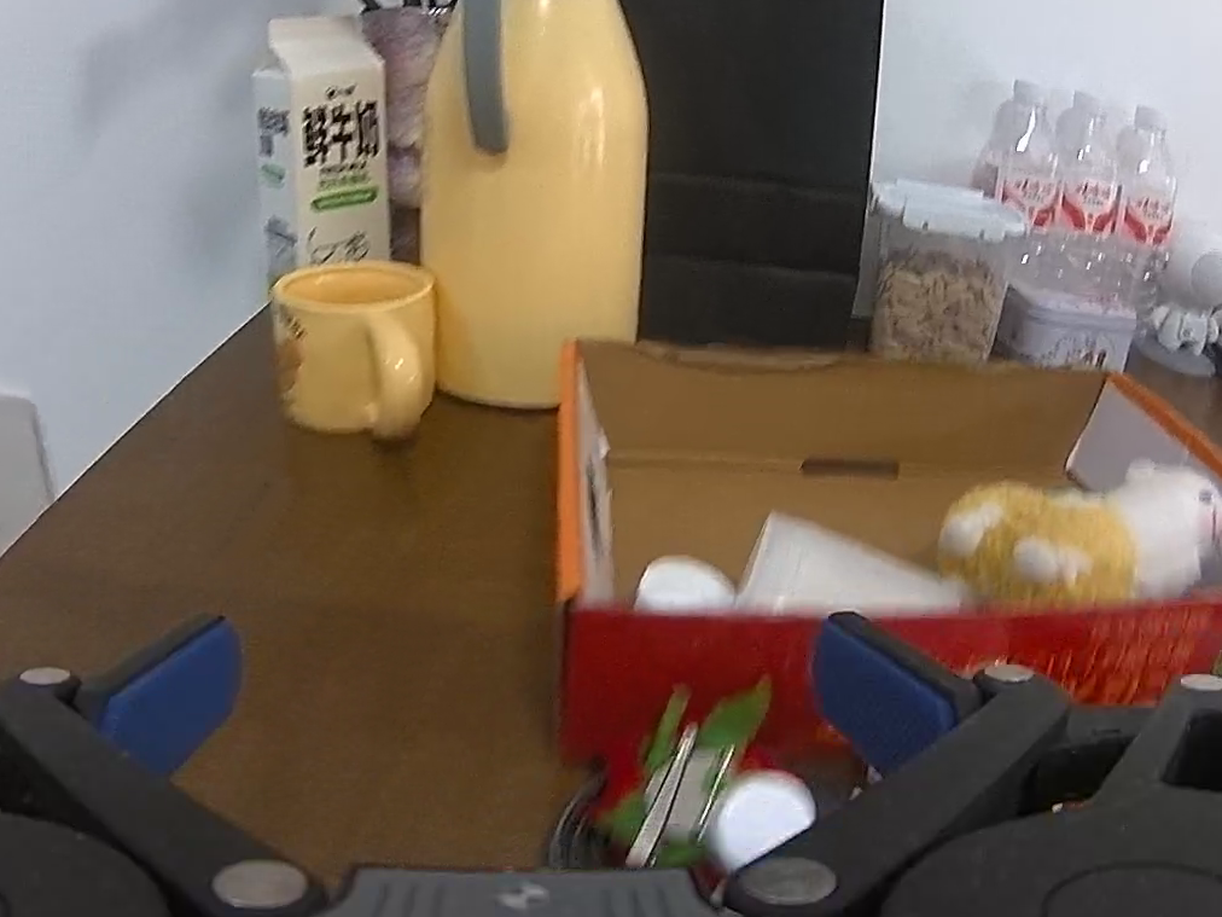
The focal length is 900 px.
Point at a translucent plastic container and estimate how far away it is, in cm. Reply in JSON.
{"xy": [946, 248], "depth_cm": 60.1}
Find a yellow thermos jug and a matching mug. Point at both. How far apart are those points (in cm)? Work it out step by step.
Yellow thermos jug: pixel (536, 106), depth: about 48.4 cm
Matching mug: pixel (349, 325), depth: about 48.9 cm
Gap across the image: about 16.0 cm
Depth gap = 48.9 - 48.4 = 0.5 cm
Straight-line distance = sqrt(gap across the image^2 + depth gap^2) = sqrt(16.0^2 + 0.5^2) = 16.0 cm
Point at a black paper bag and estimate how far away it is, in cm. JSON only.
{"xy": [751, 9], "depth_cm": 58.2}
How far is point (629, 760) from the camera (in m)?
0.267
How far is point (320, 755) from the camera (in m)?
0.292
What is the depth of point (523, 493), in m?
0.464
